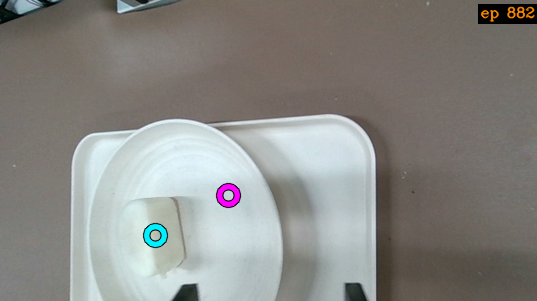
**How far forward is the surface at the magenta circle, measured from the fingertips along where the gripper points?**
12.9 cm

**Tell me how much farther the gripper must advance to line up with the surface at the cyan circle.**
11.4 cm

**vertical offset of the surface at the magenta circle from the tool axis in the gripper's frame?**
2.3 cm up

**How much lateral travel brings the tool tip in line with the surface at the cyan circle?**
9.7 cm to the left

